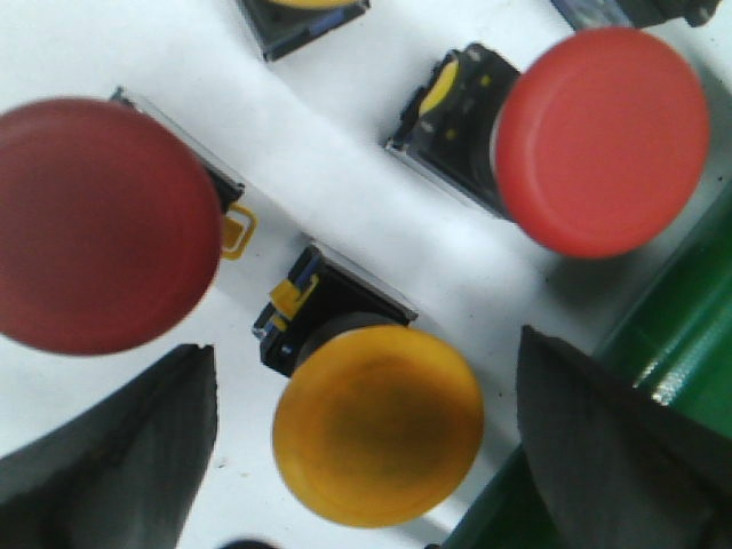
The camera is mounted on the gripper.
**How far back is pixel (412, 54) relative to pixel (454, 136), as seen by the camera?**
3.3 cm

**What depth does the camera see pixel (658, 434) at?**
7.6 cm

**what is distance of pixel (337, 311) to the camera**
13.8 cm

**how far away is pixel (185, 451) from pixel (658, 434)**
7.6 cm

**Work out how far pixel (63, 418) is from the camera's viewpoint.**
16.2 cm

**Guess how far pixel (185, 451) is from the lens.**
10.0 cm

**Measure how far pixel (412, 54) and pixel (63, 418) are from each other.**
14.3 cm

